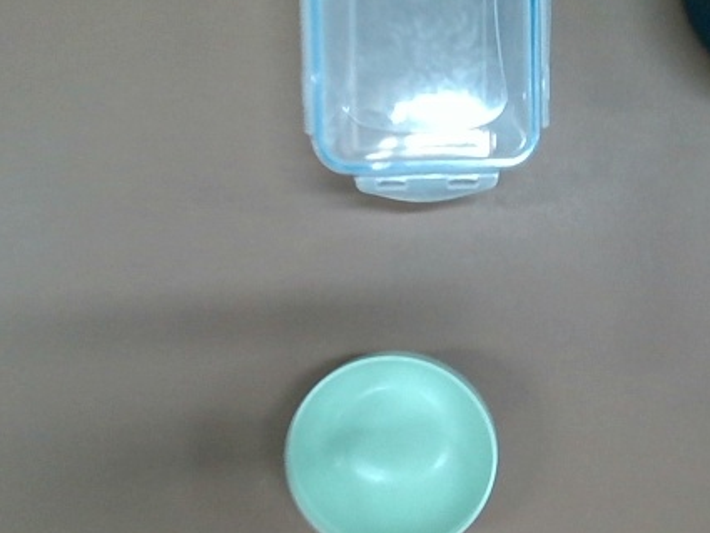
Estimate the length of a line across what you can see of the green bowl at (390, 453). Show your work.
Real span ≈ 13.9 cm
Edges: (286, 456), (497, 456)
Span in pixels = 497 - 286 = 211 px
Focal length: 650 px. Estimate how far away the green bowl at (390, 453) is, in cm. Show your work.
Distance from the camera = focal length × real span / span in pixels = 650 × 13.9 / 211 = 42.8 cm
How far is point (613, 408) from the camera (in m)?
0.455
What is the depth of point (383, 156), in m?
0.365
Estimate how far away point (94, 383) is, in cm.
45.3
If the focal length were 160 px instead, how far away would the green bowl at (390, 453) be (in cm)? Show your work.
Distance from the camera = focal length × real span / span in pixels = 160 × 13.9 / 211 = 10.5 cm
